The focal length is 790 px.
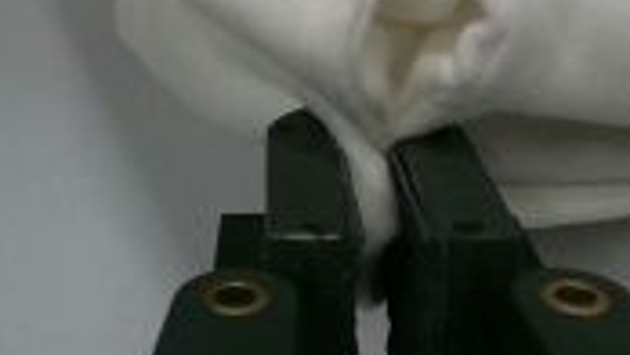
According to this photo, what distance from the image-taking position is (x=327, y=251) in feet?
0.256

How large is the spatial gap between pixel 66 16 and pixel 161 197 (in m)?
0.060

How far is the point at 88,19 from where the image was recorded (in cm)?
18.8

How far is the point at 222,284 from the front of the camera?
2.86 inches

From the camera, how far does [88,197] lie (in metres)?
0.161

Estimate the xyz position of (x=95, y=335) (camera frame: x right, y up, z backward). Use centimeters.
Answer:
(-4.0, -2.8, -14.4)

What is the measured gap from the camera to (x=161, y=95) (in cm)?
17.4

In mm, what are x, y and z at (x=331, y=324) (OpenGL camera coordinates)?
(2, -14, -80)

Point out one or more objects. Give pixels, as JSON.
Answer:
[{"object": "rolled hem", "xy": [432, 48]}]

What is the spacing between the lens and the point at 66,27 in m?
0.187

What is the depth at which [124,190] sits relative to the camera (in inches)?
6.35

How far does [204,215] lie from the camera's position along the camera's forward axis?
0.515 feet
